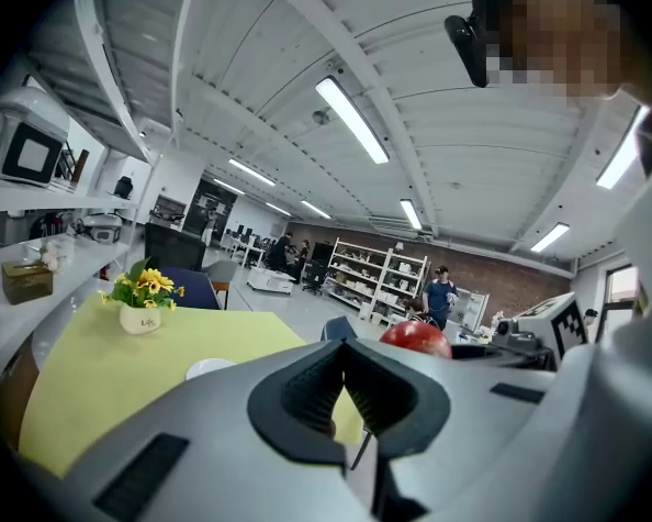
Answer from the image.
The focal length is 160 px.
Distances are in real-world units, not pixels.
As the crow flies, the spot at (304, 200) to the spot at (371, 233) is 2.28 m.
The straight-line distance between the spot at (463, 200) and the spot at (240, 125) is 4.25 m.
Between the spot at (356, 169) and the spot at (304, 200), the lens is nearest to the spot at (356, 169).
The camera depth at the spot at (419, 277) is 3.71 m.
